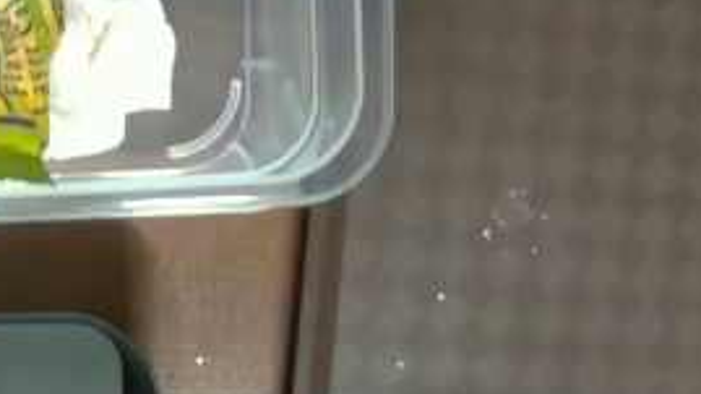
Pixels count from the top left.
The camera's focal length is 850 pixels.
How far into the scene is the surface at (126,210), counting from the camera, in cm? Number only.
25.9
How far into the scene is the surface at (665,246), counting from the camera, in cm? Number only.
30.6
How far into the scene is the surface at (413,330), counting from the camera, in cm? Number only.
28.4
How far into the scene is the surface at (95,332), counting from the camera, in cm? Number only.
25.8
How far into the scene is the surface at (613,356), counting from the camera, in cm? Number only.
30.2
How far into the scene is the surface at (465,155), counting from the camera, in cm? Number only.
28.8
